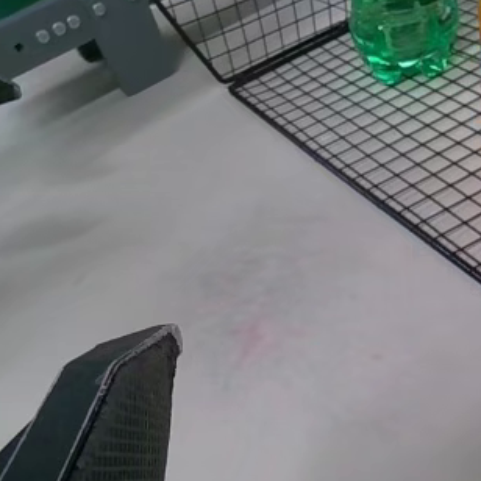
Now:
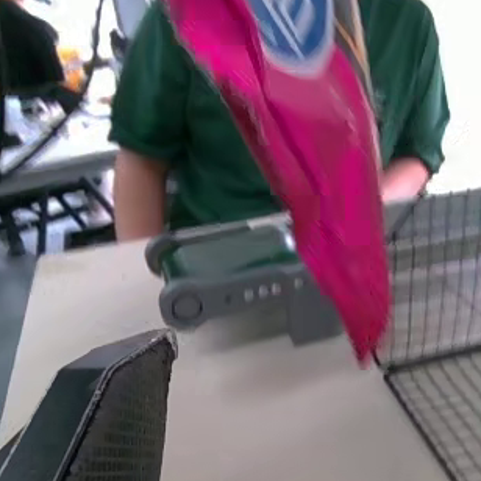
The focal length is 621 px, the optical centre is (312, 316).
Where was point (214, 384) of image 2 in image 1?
[43, 156]
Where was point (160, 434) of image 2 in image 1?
on the gripper
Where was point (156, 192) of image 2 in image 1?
out of view
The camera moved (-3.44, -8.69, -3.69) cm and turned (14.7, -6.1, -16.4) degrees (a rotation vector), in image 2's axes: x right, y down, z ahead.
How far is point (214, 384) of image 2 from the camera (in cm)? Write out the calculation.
Match in image 1: (43, 156)
Lens distortion: small
Corrected for the turn = (43, 156) rotated by (-14.7, 6.1, 16.4) degrees = (157, 265)
Shift in y = 265 − 384 = -119 px
Pixels from centre = 265 − 316 = -51 px
Depth = (focal length × move down − pixels from centre × move ahead) ÷ shift = (621 × (-8.69) − (-51) × (-3.69)) ÷ (-119) = (-5396.49 − 188.19) ÷ (-119) = -5584.68 ÷ (-119) = 46.9 cm
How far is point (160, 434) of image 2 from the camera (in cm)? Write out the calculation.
Match in image 1: it moves with the camera, so can't triangulate
Depth ≈ 9.1 cm
